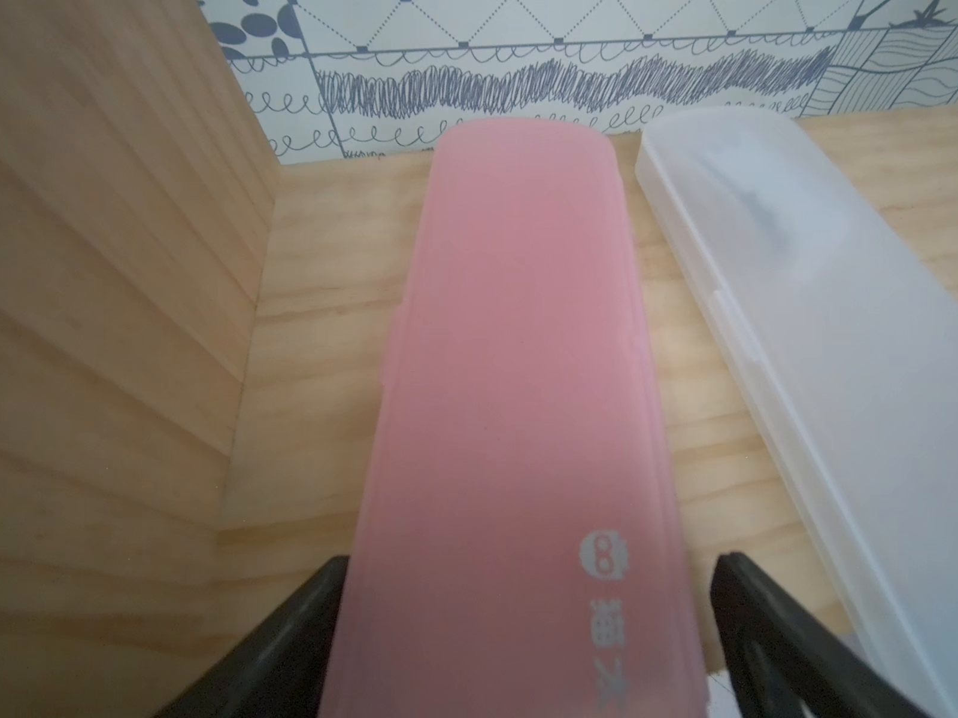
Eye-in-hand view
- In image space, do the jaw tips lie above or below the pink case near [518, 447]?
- In the 2D image, the jaw tips are below the pink case near [518, 447].
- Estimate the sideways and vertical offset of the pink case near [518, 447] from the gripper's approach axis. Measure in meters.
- You'd move 0.005 m to the left and 0.025 m up.
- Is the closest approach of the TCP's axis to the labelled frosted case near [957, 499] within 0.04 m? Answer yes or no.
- No.
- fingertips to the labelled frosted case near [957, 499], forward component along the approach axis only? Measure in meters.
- Still 0.008 m.
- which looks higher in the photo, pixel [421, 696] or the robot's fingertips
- In the photo, the robot's fingertips appear higher than pixel [421, 696].
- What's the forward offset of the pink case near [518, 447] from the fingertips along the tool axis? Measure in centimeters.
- Estimated 1.4 cm.
